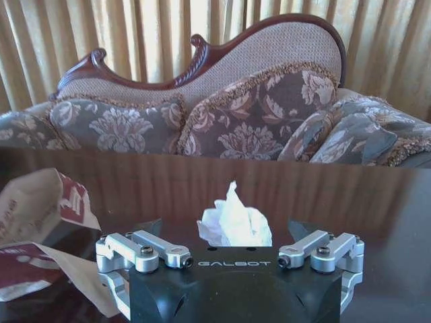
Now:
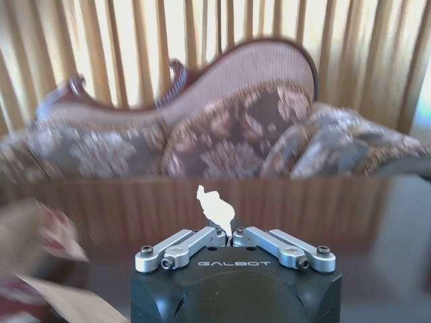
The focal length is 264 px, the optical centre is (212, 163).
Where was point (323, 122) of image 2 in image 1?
[349, 109]
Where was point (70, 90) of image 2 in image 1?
[91, 63]
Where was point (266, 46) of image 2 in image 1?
[293, 25]
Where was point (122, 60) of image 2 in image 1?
[144, 35]
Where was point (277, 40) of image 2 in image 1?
[306, 18]
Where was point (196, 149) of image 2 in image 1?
[213, 129]
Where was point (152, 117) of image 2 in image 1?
[171, 94]
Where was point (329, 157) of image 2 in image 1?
[354, 146]
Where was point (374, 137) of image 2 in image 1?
[403, 128]
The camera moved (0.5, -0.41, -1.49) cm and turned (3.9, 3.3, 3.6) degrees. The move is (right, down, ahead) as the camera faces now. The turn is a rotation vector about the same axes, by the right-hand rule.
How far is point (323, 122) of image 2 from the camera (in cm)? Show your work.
Same point in image 1: (349, 109)
Lens distortion: small
With the camera's turn undone = (349, 109) rotated by (-3.9, -3.3, -3.6) degrees = (326, 121)
Shift in x = 326 − 323 = 3 px, too small to triangulate
Depth ≈ 119.3 cm
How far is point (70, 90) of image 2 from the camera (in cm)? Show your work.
Same point in image 1: (91, 63)
Lens distortion: small
With the camera's turn undone = (91, 63) rotated by (-3.9, -3.3, -3.6) degrees = (69, 89)
Shift in x = 69 − 70 = -1 px, too small to triangulate
Depth ≈ 150.8 cm
